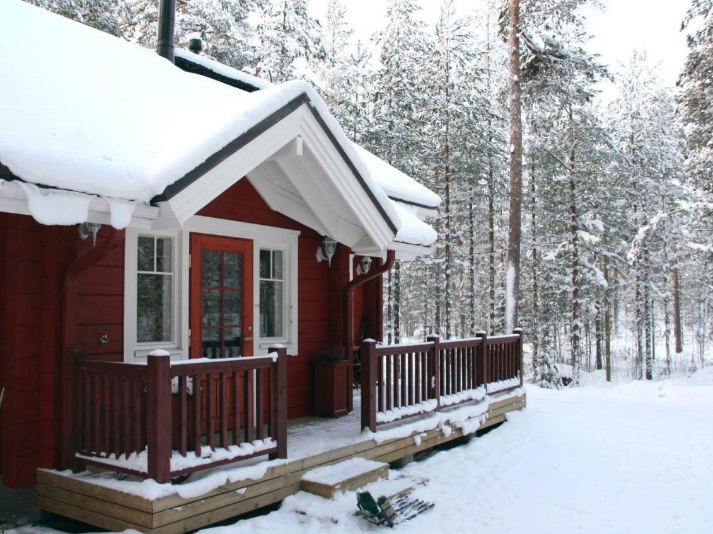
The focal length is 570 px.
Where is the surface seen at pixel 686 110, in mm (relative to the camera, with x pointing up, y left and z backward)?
(4290, -9044, -15768)

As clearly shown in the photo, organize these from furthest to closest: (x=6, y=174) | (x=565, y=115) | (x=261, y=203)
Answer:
1. (x=565, y=115)
2. (x=261, y=203)
3. (x=6, y=174)

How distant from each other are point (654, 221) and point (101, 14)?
50.2ft

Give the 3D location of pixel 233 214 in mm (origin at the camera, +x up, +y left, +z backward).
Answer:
(542, 1265, -5888)

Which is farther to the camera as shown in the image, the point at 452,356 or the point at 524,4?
the point at 524,4

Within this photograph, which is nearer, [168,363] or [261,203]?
[168,363]

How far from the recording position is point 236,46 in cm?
1667

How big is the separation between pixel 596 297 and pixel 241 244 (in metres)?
17.1

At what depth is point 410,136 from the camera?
60.8ft

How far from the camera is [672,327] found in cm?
4339

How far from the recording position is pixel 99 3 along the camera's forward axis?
1462 cm

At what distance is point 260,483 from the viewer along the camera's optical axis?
4374mm

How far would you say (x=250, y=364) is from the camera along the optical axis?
14.5 feet

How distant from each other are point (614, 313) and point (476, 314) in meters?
11.4

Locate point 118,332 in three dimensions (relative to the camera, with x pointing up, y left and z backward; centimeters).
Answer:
(-55, 201, -481)

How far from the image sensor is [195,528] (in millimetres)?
3869

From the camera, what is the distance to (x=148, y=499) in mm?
3603

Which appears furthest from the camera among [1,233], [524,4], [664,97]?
[664,97]

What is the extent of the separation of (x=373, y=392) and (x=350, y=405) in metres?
1.46

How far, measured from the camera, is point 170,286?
17.6ft

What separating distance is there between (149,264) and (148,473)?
81.4 inches

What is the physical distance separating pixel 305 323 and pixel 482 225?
63.8 ft
